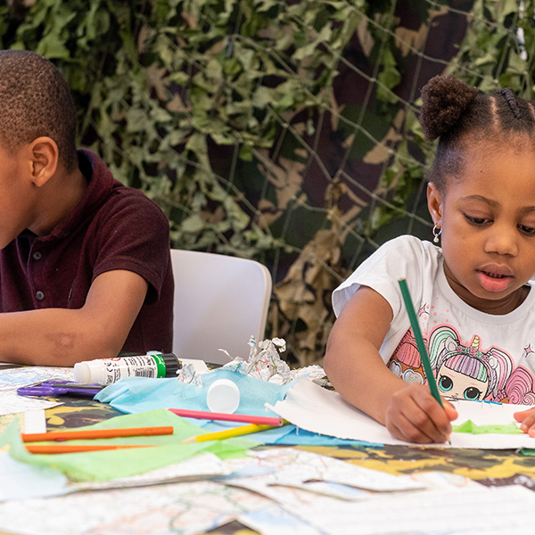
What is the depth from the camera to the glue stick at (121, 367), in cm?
94.7
